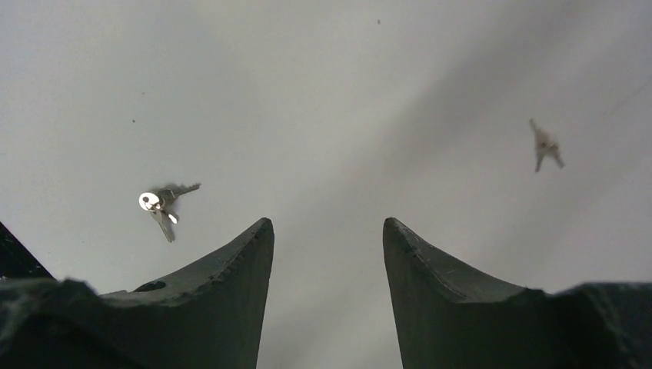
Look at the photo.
How far is the spot at pixel (579, 265) from me, looking through this camera? Answer in a sentence.
I'd say 36.6 cm.
Determine whether the spot at pixel (516, 170) is located at a distance greater than 20 cm from the camera.
yes
The spot at pixel (579, 265) to the spot at pixel (35, 28), how far? Answer in a sentence.
It's about 54.7 cm.
Estimate the distance between the camera and the spot at pixel (287, 125). Tell me briefly.
Somewhere near 28.2 cm.
What's the spatial distance between the spot at pixel (90, 131) and the spot at pixel (386, 330)? Tell me briefly.
Straight line: 30.3 cm.
Okay, the spot at pixel (35, 28) versus the spot at pixel (516, 133): which one's closer to the camera? Answer in a sentence.
The spot at pixel (35, 28) is closest.
The spot at pixel (90, 131) closer than 20 cm to the lens?
no
